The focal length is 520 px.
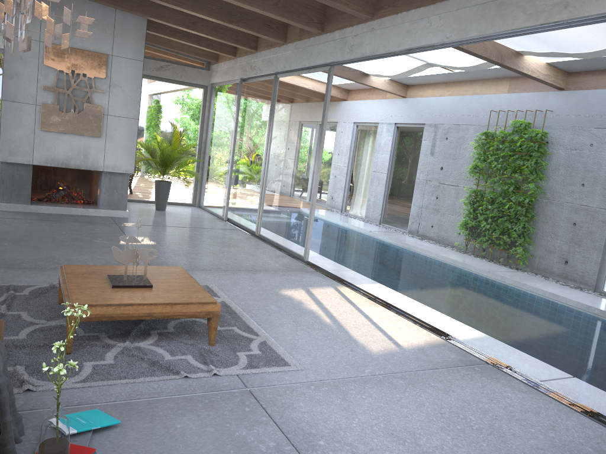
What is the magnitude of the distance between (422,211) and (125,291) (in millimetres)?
8633

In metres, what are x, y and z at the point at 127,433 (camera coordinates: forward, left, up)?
(2.68, 0.90, -1.06)

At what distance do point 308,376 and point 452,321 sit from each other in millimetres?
2361

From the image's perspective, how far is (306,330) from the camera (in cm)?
459

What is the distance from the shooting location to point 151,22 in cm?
922

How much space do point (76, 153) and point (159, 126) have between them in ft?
9.36

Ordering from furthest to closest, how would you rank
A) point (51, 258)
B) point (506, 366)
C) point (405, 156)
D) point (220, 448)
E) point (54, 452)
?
1. point (405, 156)
2. point (51, 258)
3. point (506, 366)
4. point (220, 448)
5. point (54, 452)

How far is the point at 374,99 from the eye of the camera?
44.3 ft

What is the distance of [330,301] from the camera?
5596 mm

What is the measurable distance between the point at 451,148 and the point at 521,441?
8408 mm

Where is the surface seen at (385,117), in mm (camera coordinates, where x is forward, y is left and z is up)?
(12881, -2026, 2680)

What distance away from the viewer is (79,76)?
27.6 ft

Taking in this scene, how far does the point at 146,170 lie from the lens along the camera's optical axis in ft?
37.0

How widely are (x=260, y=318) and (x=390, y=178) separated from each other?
28.1 feet

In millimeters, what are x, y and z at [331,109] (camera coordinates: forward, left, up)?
(15210, -832, 3405)

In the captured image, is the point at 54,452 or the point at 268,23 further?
the point at 268,23

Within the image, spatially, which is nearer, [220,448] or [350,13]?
[220,448]

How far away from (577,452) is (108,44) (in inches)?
332

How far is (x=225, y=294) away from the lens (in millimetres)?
5368

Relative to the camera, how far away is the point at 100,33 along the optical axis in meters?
8.47

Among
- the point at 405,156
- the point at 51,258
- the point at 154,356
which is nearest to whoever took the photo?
the point at 154,356

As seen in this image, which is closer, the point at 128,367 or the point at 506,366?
the point at 128,367

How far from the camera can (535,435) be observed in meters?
3.23
